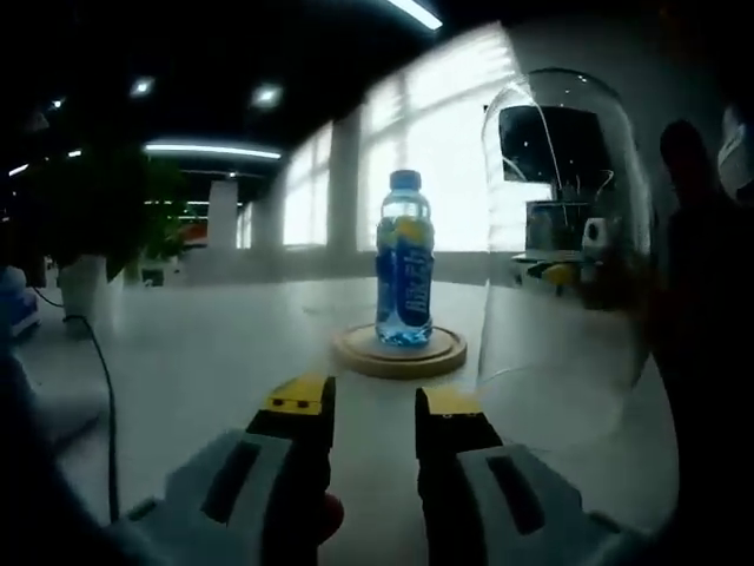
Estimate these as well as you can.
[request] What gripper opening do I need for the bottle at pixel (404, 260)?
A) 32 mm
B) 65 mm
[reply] B)
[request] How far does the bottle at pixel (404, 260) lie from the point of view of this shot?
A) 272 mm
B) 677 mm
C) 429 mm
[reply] A)
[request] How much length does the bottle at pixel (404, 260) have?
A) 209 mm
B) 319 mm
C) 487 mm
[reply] A)
